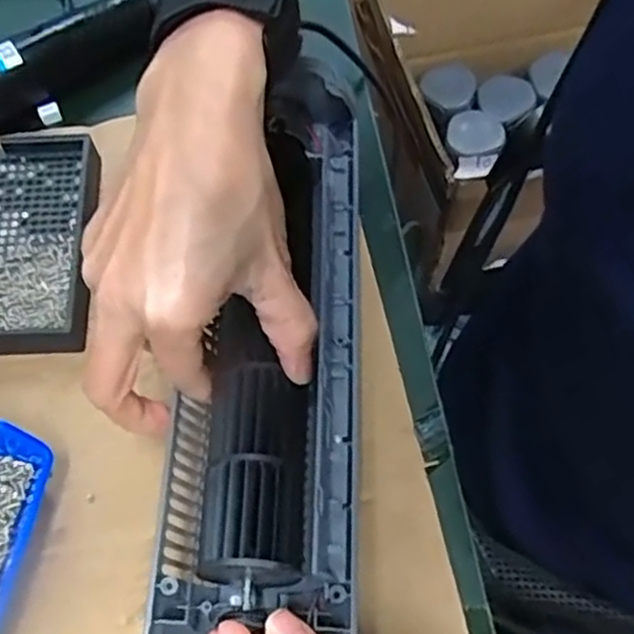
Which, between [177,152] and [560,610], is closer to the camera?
[177,152]

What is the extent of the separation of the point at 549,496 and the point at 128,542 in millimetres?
217

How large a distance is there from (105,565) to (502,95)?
88.7cm

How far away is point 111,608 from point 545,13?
95.9 centimetres

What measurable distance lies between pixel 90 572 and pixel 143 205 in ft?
0.60

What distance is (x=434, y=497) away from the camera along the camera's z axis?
350 millimetres

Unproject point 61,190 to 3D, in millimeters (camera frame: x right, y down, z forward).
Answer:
(-153, -75, 425)

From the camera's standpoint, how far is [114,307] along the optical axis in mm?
263

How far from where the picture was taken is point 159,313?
0.26m

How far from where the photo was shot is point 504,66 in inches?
40.95

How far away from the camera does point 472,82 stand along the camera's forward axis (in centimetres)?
103.1

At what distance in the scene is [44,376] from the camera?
380mm

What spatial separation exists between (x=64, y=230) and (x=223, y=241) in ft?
0.61

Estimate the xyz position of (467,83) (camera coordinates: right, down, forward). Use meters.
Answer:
(0.205, -0.317, 1.031)

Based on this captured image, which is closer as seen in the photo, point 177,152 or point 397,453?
point 177,152

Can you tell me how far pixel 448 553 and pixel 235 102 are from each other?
225mm

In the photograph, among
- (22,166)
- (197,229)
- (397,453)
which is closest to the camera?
(197,229)

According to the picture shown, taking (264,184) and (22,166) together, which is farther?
(22,166)

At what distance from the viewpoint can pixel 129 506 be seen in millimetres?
346

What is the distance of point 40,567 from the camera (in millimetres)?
328

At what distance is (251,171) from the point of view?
27.0 cm

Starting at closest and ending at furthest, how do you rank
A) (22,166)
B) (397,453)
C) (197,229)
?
1. (197,229)
2. (397,453)
3. (22,166)

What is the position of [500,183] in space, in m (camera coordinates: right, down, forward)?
(0.153, -0.110, 0.624)
